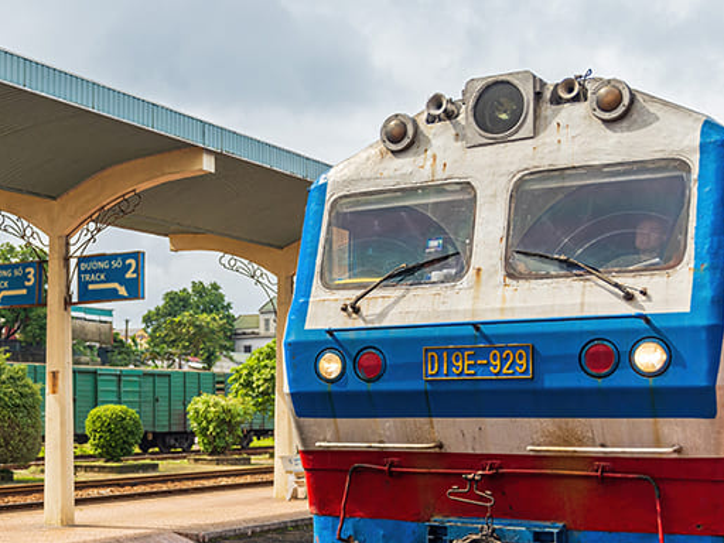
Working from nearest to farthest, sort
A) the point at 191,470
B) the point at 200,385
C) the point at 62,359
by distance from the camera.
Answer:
the point at 62,359
the point at 191,470
the point at 200,385

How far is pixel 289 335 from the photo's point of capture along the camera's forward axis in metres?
7.26

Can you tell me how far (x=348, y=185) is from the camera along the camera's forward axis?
7.46m

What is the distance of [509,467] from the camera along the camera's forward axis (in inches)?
261

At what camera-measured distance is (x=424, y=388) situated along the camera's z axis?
676cm

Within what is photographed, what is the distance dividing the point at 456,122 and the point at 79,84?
248 inches

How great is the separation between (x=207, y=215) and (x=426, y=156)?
1048cm

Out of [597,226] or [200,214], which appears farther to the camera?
[200,214]

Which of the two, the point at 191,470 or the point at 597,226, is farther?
the point at 191,470

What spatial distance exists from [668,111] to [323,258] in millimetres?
2177

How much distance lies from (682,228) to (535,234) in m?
0.80

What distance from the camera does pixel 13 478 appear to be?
22.7 metres

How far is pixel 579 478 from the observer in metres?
6.47

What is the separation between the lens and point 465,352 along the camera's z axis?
669 centimetres

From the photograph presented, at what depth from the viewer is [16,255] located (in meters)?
50.1

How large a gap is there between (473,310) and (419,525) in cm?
133

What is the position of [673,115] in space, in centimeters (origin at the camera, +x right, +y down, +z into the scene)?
(173, -86, 679)

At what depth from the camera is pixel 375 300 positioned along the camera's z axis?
7043 mm

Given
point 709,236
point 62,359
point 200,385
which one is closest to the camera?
point 709,236

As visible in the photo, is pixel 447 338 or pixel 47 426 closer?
pixel 447 338

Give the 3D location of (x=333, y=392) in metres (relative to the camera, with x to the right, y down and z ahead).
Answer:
(-0.18, 0.74, 7.04)

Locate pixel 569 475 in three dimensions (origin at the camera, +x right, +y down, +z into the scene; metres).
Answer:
(1.14, 1.14, 6.49)

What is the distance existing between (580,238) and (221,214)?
11299 millimetres
